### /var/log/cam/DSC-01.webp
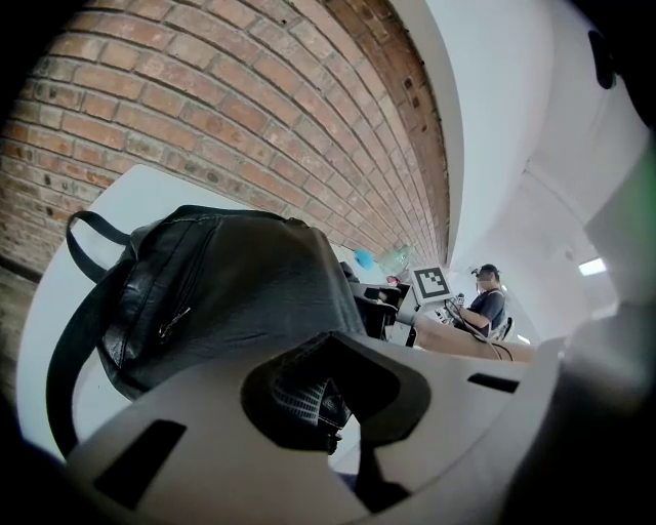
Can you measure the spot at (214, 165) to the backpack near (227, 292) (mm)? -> 376
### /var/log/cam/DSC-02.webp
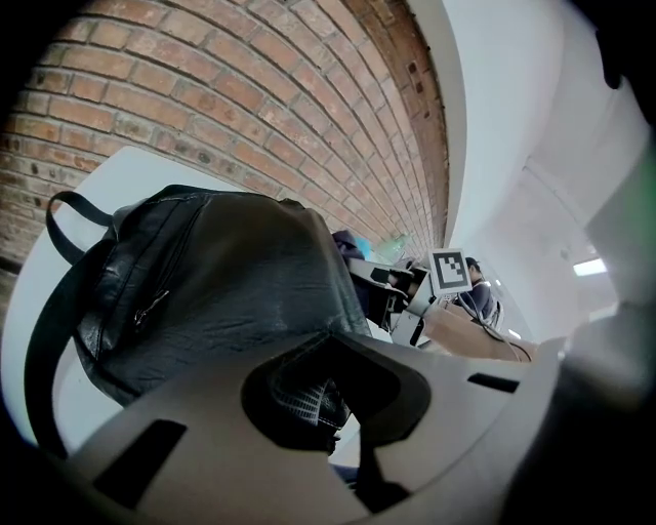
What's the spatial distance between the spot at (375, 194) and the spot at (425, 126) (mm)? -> 355
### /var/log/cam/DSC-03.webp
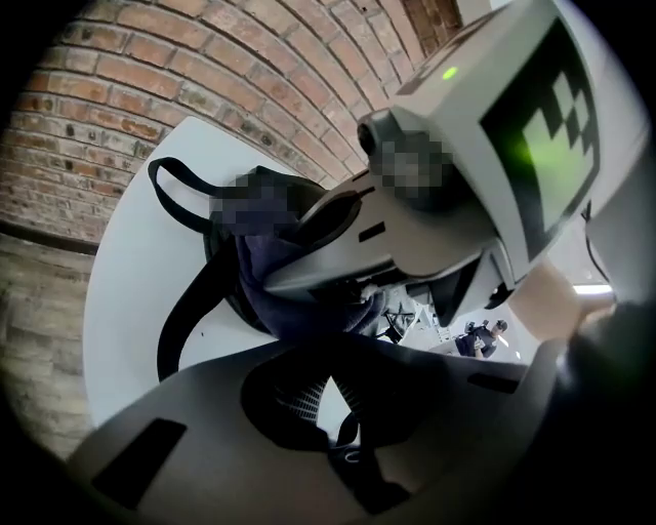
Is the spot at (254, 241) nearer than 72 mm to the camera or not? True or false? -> False.
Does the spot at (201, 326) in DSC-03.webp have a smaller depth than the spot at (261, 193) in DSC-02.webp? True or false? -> True.
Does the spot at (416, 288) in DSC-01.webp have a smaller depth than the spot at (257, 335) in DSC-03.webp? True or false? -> False.
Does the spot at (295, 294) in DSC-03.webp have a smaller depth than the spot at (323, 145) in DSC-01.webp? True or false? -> True.
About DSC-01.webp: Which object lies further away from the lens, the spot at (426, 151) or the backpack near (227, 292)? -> spot at (426, 151)
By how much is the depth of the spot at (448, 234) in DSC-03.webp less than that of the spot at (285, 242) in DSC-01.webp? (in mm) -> 142
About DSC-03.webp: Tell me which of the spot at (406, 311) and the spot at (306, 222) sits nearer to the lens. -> spot at (306, 222)
